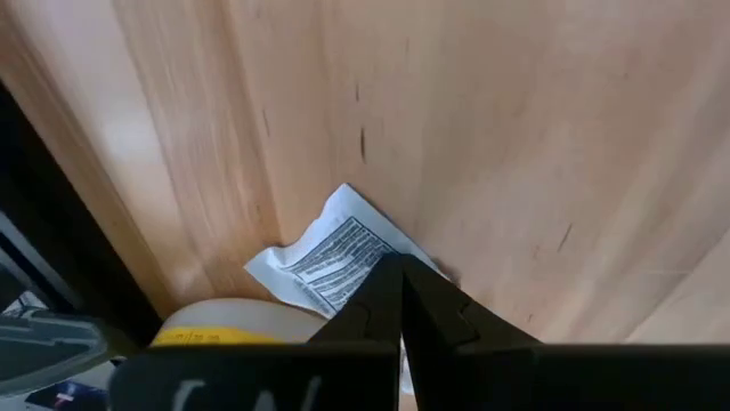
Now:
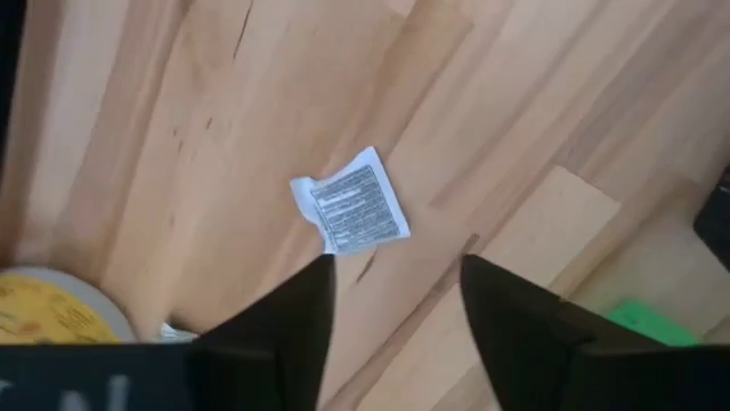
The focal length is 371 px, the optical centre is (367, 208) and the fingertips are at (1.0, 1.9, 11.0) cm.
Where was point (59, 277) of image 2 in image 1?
[236, 305]
